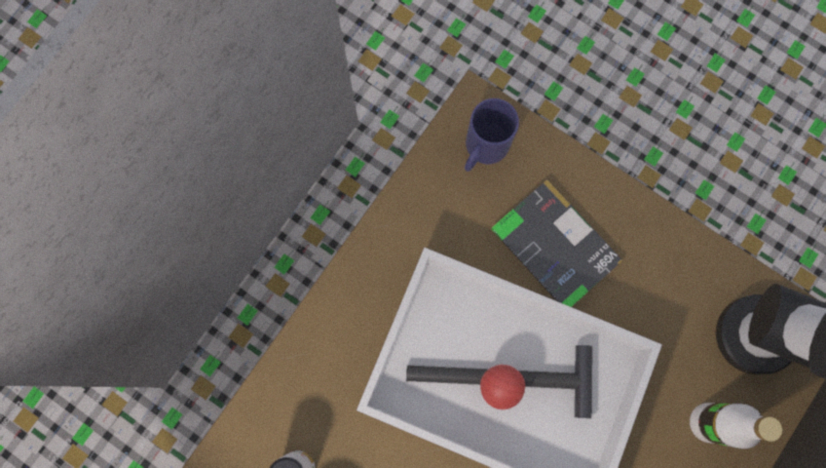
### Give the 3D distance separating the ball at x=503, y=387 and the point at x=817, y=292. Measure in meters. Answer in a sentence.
distance from the ball at x=503, y=387 to the point at x=817, y=292 is roughly 1.33 m

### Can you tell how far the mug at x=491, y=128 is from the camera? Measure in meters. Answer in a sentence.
Along the camera's viewing axis, the mug at x=491, y=128 is 1.43 m out.

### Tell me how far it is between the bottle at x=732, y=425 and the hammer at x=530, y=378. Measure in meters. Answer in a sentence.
The direct distance between the bottle at x=732, y=425 and the hammer at x=530, y=378 works out to 0.30 m.

